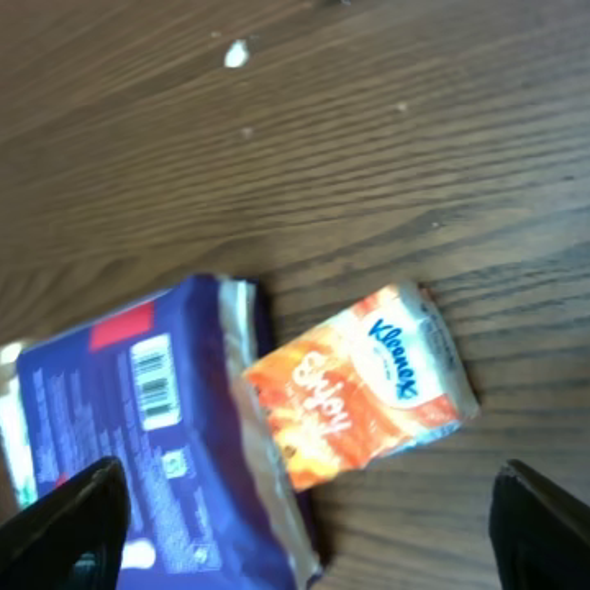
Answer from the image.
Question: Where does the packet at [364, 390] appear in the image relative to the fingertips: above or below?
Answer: above

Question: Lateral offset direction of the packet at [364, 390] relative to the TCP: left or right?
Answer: right

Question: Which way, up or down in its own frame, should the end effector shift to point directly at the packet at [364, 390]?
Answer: down

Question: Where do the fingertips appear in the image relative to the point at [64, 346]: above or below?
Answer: below

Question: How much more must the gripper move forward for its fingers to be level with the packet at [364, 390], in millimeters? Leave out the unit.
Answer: 84

